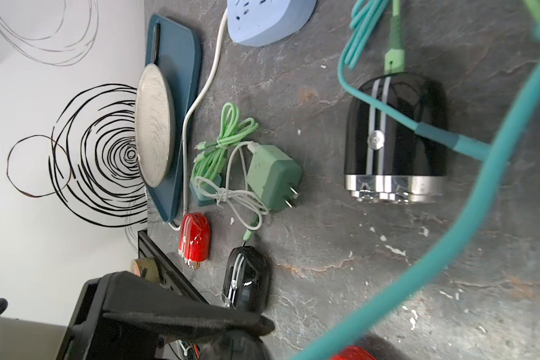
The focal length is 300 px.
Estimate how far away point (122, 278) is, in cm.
14.4
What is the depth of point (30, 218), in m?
0.632
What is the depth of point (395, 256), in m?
0.197
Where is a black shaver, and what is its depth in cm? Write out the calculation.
Location: (246, 278)
Edge pixels: (225, 274), (269, 283)
Size in the image = √((269 - 225)² + (283 - 274)²) = 45 px
Actual size ≈ 4.8 cm
Distance from the camera = focal length × actual size / size in the image = 300 × 4.8 / 45 = 32.0 cm
